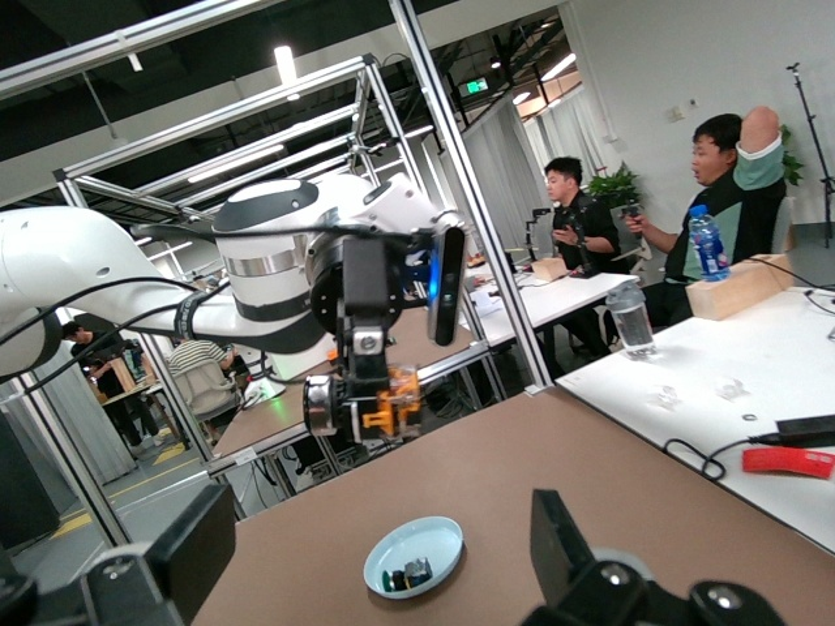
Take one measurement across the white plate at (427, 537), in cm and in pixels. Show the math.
Actual span: about 18.5 cm
Edge pixels: (366, 582), (462, 534)
Apparent span = sqrt((462 - 366)^2 + (582 - 534)^2) = 107 px
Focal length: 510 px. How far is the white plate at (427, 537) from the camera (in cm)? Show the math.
Depth = focal length * actual span / apparent span = 510 * 18.5 / 107 = 88.2 cm
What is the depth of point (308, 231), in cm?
44.3
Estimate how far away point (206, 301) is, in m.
0.547
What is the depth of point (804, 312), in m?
1.217
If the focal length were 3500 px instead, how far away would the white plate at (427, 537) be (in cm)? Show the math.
Depth = focal length * actual span / apparent span = 3500 * 18.5 / 107 = 605.1 cm
